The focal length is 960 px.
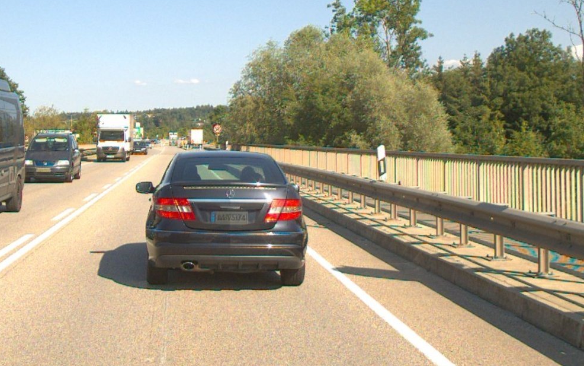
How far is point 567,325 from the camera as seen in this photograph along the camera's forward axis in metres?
7.90

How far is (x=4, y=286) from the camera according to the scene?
982cm

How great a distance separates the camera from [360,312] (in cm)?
873

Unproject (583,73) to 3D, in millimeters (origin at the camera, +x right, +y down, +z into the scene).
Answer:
(23846, -8624, 81302)

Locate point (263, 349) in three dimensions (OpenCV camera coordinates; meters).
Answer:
(-0.21, 1.16, 7.09)

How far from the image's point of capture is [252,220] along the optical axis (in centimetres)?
920

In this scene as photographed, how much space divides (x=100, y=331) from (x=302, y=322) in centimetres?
173

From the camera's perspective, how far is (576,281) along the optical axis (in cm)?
936

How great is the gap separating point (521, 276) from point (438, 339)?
7.58 feet

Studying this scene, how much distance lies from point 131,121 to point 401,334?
6120cm

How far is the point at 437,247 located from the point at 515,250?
105 cm

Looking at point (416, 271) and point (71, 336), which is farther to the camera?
point (416, 271)

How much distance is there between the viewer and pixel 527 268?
402 inches

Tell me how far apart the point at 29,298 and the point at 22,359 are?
7.99ft

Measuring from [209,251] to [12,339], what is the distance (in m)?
2.25

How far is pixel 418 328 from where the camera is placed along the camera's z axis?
317 inches

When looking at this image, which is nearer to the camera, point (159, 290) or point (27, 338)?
point (27, 338)

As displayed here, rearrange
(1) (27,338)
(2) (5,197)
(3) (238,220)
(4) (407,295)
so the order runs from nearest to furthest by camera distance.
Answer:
(1) (27,338) → (3) (238,220) → (4) (407,295) → (2) (5,197)

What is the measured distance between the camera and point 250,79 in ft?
222

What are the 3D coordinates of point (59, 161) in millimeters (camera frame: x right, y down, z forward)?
(-8220, -703, 33284)

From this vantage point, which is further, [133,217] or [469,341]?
[133,217]

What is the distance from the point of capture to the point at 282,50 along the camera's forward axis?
68171 millimetres

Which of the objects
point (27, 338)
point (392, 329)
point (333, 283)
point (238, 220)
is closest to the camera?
point (27, 338)
